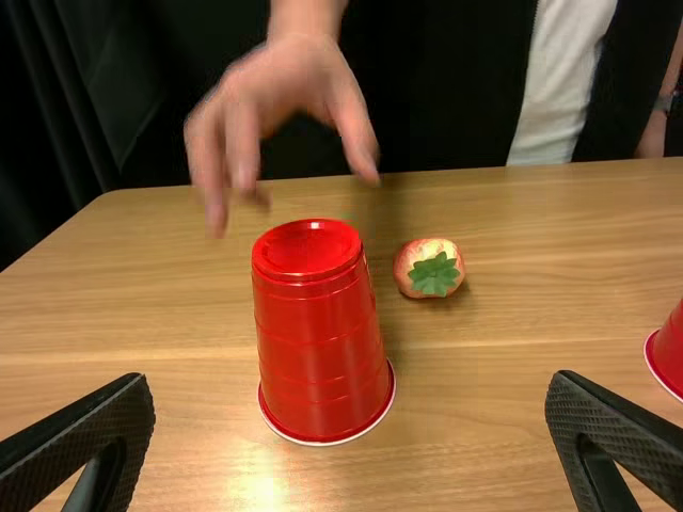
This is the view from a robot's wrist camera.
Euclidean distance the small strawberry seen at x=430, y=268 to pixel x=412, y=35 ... 38 cm
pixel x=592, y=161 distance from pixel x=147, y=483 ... 68 cm
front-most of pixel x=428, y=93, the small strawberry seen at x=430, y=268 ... The small strawberry seen at x=430, y=268
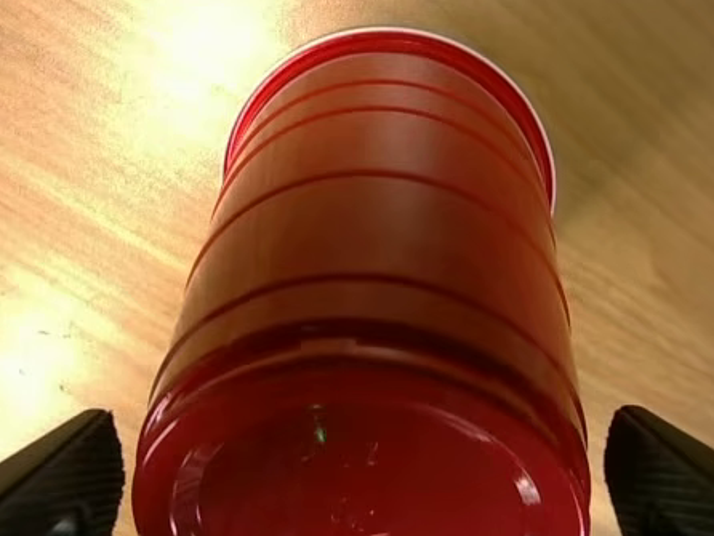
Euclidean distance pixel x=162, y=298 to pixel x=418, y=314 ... 15 cm
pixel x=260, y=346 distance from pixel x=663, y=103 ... 13 cm
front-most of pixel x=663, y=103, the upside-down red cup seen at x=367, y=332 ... The upside-down red cup seen at x=367, y=332
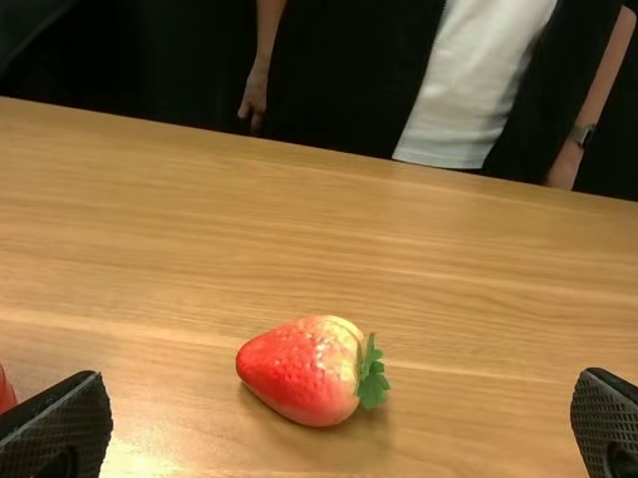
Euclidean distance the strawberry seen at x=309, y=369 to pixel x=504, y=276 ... 25 cm
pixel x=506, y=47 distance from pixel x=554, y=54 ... 6 cm
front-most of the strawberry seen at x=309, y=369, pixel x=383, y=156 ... The strawberry seen at x=309, y=369
